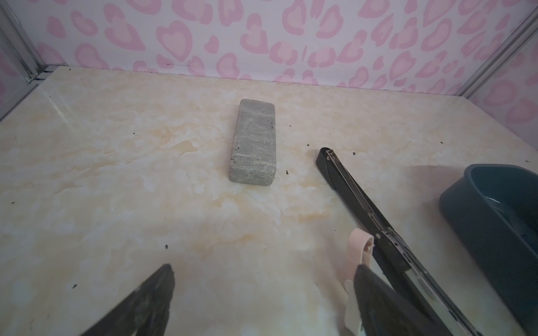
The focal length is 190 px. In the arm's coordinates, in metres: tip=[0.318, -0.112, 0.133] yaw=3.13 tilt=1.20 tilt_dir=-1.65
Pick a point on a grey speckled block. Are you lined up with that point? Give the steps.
Grey speckled block: pixel (253, 142)
Going straight down, the gripper lands at: (239, 311)
Error right in the image ≈ 0.004 m
Error up in the image ≈ 0.192 m
Image right, in the arm's axes = (cos(yaw), sin(yaw)) = (cos(3.13), sin(3.13)) = (-1.000, 0.012)
Image up, in the arm's axes = (-sin(yaw), cos(yaw)) = (-0.012, -1.000)
Move = error right × image right + error up × image up = 0.004 × (-1.000, 0.012) + 0.192 × (-0.012, -1.000) = (-0.006, -0.192) m
Goal = tip + move = (0.318, -0.112) + (-0.006, -0.192) = (0.312, -0.304) m
Length of the move = √((-0.006)² + (-0.192)²) = 0.192 m
Lined up (within 0.02 m)? 0.192 ≥ 0.02, so no
